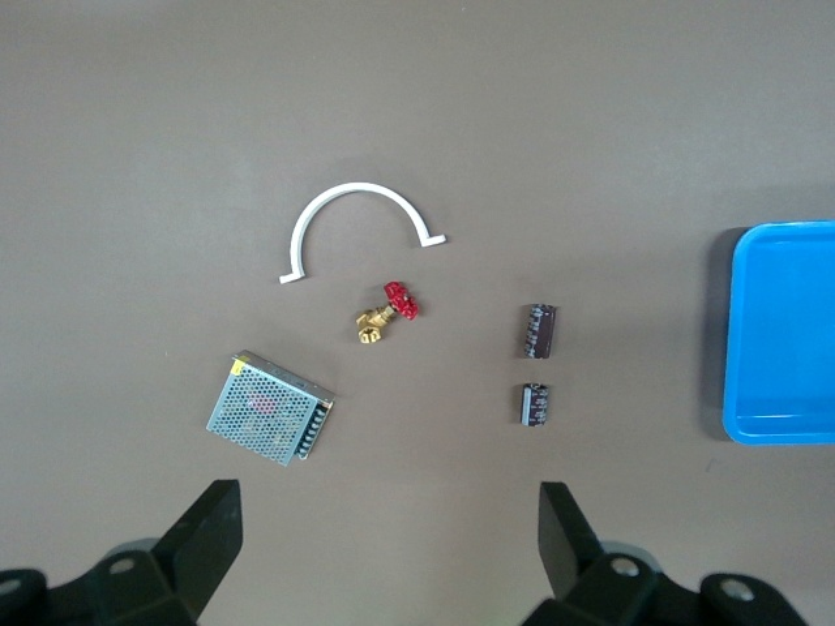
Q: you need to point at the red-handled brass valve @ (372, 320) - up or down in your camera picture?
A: up
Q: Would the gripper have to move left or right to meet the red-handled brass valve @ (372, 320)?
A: left
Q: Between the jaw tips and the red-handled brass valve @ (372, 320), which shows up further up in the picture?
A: the red-handled brass valve @ (372, 320)
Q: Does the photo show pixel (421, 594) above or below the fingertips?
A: below
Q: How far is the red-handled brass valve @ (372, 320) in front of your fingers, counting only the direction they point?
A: 43.4 centimetres
